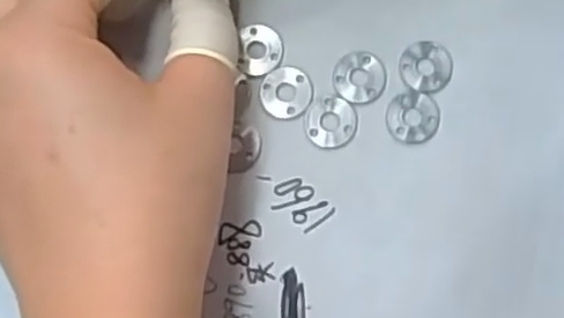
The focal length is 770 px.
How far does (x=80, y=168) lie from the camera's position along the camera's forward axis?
19.0cm

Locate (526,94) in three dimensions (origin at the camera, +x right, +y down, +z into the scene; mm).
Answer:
(79, -21, 241)

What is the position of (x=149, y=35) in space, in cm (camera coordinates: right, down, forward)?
(-4.3, -4.1, 25.4)

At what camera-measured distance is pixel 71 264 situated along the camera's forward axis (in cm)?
18.9

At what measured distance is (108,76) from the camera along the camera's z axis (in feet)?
0.65

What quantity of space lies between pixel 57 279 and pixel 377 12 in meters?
0.13

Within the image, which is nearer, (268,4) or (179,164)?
(179,164)

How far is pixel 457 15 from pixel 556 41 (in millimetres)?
33

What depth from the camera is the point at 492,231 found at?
237 mm

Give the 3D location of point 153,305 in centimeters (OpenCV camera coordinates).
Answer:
(-3.0, 3.5, 18.7)

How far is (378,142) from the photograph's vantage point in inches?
9.63

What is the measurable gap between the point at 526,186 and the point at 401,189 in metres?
0.04

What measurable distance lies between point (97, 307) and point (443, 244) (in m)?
0.11

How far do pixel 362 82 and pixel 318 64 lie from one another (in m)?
0.02

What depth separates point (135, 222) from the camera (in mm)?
189

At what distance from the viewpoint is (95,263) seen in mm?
187

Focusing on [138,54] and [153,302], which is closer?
[153,302]

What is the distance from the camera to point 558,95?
0.24 metres

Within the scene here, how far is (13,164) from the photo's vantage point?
194 mm

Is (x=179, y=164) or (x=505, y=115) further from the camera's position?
(x=505, y=115)

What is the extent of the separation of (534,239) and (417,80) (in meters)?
0.06
